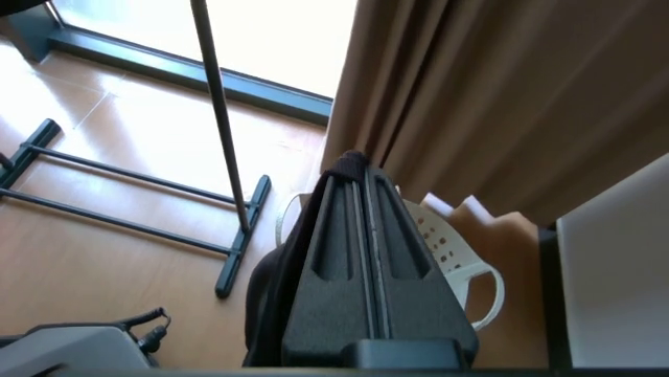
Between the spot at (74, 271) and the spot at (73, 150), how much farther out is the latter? ~18.1 cm
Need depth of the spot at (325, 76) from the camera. ~124.7 cm
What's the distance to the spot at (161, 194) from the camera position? ~103.6 cm
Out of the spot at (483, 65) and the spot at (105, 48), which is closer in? the spot at (483, 65)
